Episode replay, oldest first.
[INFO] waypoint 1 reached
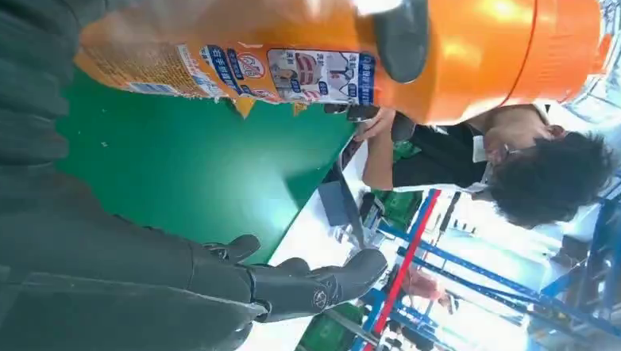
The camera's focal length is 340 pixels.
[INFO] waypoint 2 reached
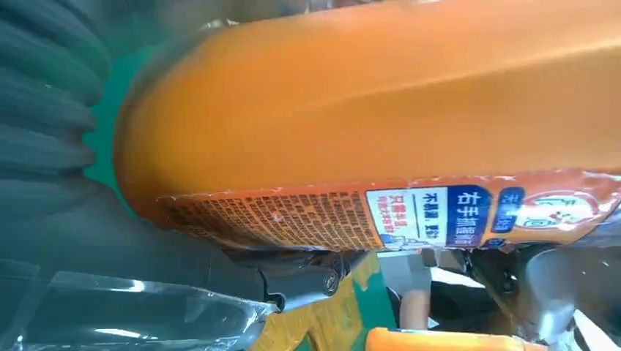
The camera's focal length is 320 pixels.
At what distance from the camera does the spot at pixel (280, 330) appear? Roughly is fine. 36 cm
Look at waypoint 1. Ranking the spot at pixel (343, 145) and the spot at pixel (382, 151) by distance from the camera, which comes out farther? the spot at pixel (382, 151)
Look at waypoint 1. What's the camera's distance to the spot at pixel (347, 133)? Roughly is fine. 79 cm
